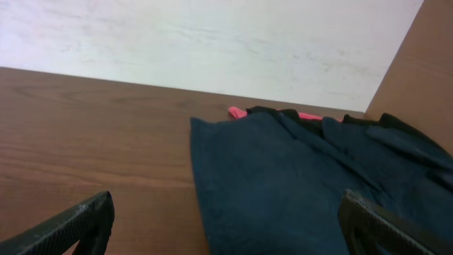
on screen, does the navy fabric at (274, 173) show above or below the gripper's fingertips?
Above.
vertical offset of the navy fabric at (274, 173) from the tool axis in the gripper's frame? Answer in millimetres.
Down by 143 millimetres.
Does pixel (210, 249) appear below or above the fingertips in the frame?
Below.
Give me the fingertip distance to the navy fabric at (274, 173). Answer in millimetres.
274 millimetres.
